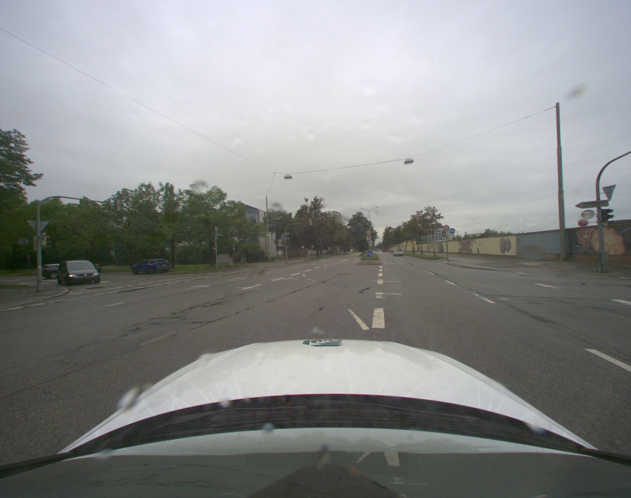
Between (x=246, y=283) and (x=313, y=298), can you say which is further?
(x=246, y=283)

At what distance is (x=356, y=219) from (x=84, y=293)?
5426 centimetres

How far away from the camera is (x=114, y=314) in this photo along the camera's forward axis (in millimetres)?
6968

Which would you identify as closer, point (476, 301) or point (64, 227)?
point (476, 301)

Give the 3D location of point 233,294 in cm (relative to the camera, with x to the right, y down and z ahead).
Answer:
(-323, 177, 950)

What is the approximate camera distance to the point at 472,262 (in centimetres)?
2136

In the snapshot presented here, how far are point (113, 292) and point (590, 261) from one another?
28.6 metres

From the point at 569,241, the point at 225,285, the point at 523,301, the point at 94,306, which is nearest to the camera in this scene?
the point at 523,301

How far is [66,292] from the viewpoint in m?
13.7

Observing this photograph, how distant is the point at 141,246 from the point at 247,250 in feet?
71.7

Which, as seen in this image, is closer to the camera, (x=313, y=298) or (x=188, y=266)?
(x=313, y=298)

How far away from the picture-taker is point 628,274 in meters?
10.9

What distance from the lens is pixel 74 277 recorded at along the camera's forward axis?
56.9 ft

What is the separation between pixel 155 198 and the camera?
30202 millimetres

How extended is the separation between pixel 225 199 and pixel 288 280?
68.2 ft

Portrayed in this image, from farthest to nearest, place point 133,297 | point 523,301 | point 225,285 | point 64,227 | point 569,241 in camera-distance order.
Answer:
point 64,227
point 569,241
point 225,285
point 133,297
point 523,301

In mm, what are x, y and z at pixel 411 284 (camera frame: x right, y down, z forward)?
(4022, 1480, 9961)

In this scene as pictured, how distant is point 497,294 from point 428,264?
15.2m

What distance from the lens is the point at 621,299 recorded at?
6.27 m

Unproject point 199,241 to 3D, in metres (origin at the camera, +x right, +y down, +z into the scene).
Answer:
(-23.15, -1.38, 48.36)

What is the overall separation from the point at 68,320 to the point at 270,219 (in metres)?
44.8

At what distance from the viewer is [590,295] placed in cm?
685

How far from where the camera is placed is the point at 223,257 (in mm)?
41860
